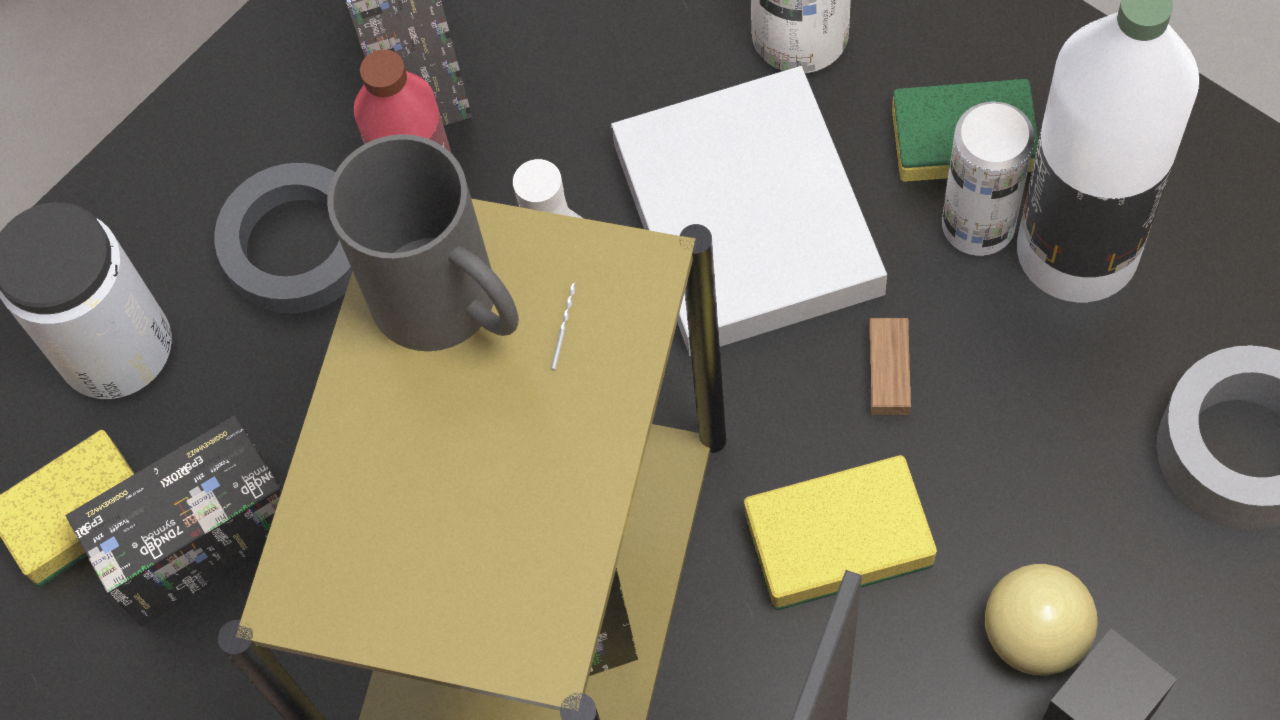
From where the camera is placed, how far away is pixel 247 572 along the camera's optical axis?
4.688 feet

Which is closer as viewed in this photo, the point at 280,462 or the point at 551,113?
the point at 280,462

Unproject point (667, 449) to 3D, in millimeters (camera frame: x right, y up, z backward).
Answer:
(19, -62, -1437)

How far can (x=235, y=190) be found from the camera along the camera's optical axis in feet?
5.01

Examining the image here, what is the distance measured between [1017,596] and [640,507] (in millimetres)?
267

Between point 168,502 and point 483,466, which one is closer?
point 483,466

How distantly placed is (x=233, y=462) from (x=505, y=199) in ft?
0.98

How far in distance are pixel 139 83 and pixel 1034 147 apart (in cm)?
140.1

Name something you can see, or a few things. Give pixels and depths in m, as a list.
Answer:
- bottle (1106, 151): 1.280 m
- box (755, 201): 1.483 m

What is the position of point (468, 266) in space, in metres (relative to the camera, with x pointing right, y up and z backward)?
(-0.088, 0.048, -1.058)

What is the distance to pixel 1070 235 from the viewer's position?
1.39 meters

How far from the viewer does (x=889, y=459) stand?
4.592 feet

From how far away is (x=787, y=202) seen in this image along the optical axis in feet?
4.86

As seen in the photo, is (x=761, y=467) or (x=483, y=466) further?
(x=761, y=467)

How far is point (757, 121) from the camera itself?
1.51 meters

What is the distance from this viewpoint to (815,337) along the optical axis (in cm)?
147.4

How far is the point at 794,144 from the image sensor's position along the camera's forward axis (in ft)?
4.92

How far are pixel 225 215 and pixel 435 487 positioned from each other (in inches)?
18.92
